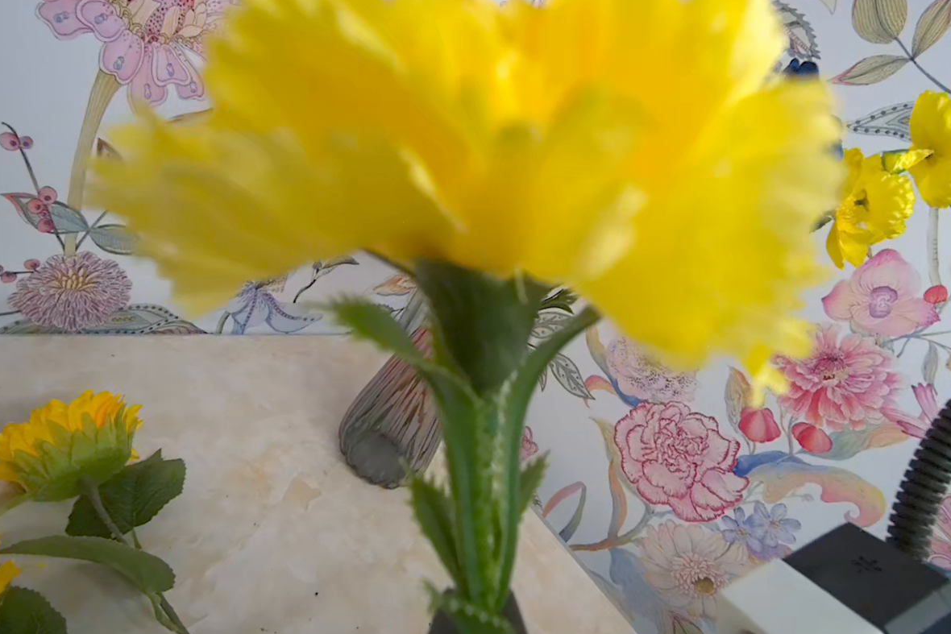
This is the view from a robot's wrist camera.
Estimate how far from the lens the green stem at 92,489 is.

36.2 cm

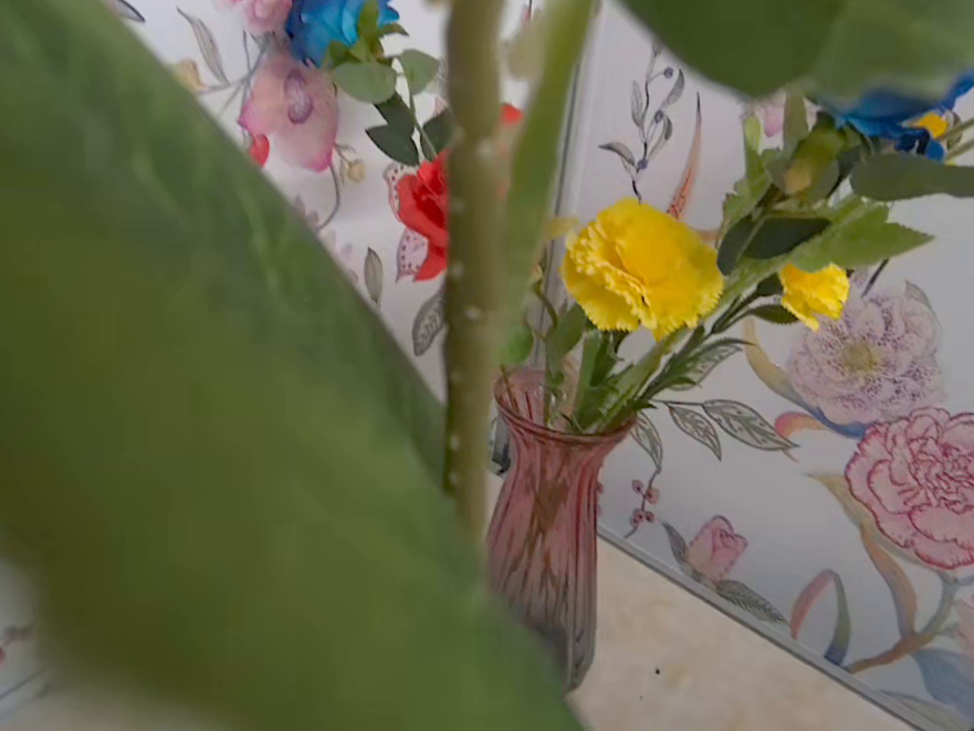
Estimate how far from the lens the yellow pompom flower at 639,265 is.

35.8 cm

